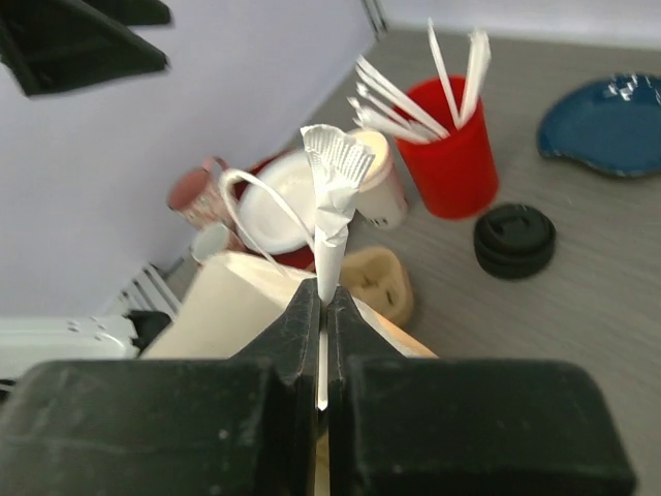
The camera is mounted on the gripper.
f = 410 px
> Can you tell me whether pixel column 640, row 367 or pixel column 120, row 93 is closer to the camera?
pixel column 640, row 367
> Pixel column 334, row 332 from pixel column 70, row 115, distance?
70.9 cm
> Distance from camera to pixel column 197, row 255 minus distance to pixel column 334, row 332: what is it?
51.8 cm
> Along the viewing direction, how far away is pixel column 322, row 247?
11.2 cm
> Seen from the camera, which is farther off, pixel column 70, row 115 or pixel column 318, row 81?
pixel column 318, row 81
> How much is the distance from pixel column 640, row 367 to pixel column 318, row 81?
77.3 cm
> Quick check: how far is pixel column 197, row 255 from pixel column 120, row 93?
30.5 cm
